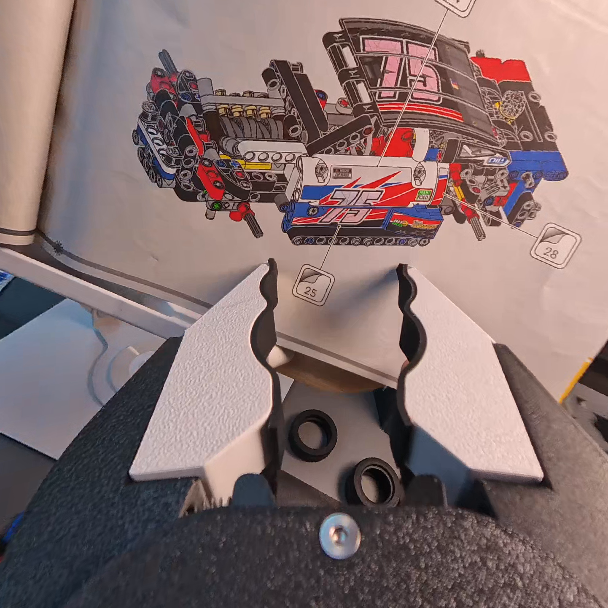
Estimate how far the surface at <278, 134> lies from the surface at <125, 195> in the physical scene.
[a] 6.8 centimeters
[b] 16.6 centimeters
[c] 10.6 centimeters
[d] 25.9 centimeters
a
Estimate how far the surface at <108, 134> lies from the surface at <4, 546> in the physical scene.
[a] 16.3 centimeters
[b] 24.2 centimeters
b
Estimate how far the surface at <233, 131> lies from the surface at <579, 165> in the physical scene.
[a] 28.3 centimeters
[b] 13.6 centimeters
b
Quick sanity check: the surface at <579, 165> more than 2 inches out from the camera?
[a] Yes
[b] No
a
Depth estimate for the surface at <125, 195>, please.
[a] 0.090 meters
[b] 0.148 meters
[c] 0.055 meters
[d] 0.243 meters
b
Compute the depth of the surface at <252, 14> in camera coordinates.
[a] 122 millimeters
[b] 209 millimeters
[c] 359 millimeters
a
